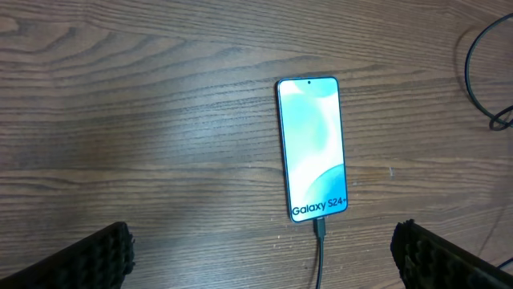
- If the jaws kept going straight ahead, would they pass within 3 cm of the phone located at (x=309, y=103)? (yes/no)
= no
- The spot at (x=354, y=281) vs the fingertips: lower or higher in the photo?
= lower
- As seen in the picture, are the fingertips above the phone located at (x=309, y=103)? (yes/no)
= no
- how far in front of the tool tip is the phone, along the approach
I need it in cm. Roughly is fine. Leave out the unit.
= 20
